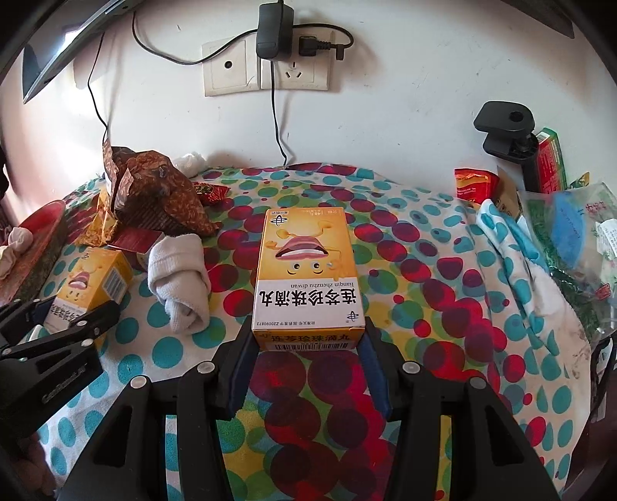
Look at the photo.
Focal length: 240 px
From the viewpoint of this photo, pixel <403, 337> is 0.14 m away.
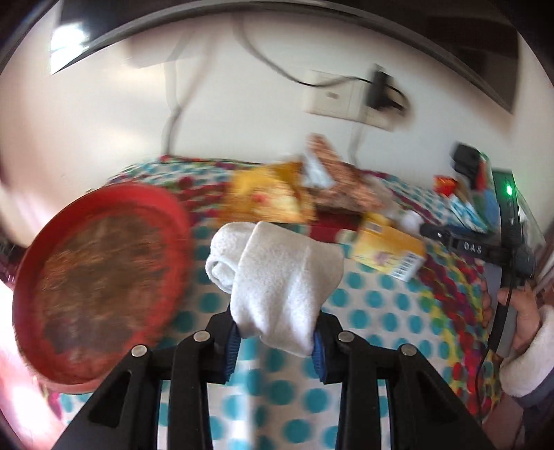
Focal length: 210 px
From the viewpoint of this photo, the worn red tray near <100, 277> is 0.21 m away.
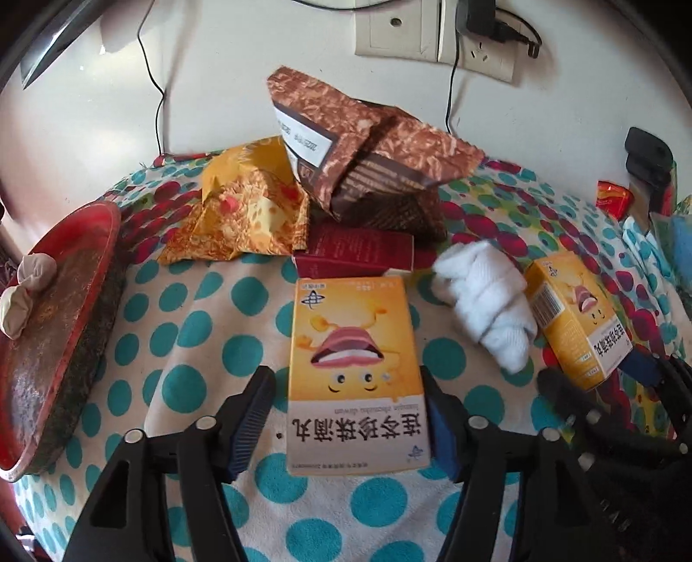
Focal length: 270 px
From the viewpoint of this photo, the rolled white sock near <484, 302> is 0.10 m away.
